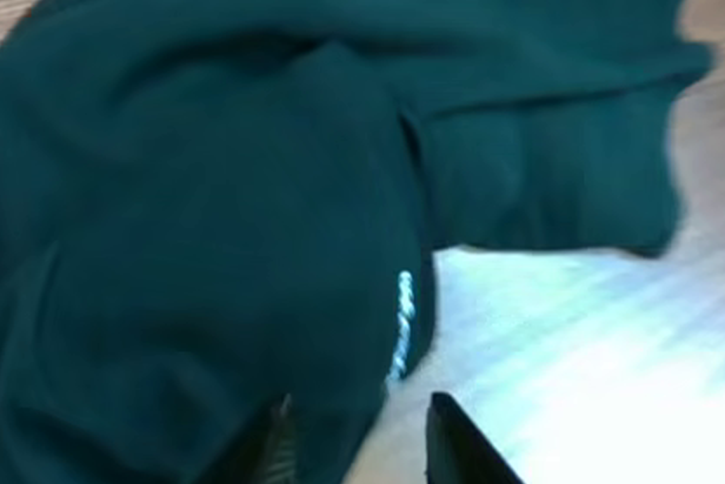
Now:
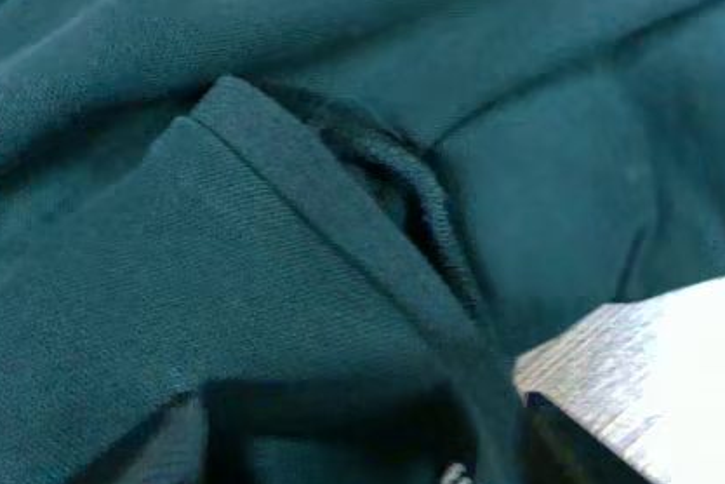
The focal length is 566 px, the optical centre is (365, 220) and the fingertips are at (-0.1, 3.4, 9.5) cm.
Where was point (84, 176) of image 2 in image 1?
[235, 65]
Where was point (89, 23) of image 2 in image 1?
out of view
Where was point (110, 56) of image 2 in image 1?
[272, 8]
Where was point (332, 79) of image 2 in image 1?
[383, 64]
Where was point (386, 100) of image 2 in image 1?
[407, 87]
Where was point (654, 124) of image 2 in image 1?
[527, 155]
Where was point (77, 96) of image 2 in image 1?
[249, 23]
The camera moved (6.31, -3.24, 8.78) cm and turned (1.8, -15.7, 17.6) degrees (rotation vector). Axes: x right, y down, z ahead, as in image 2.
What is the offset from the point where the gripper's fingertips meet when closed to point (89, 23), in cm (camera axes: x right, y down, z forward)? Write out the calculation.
Match in image 1: out of view, so can't triangulate
Estimated depth: about 12.0 cm
Right of the camera = (x - centre x) * depth / focal length = (89 - 365) * 12.0 / 566 = -5.9 cm
Down from the camera = (y - centre y) * depth / focal length = (23 - 220) * 12.0 / 566 = -4.2 cm
From the fingertips = (right, down, depth) - fingertips = (-5.9, -4.2, 12.0) - (-0.1, 3.4, 9.5) = (-5.8, -7.6, 2.5) cm
Between the fingers? no
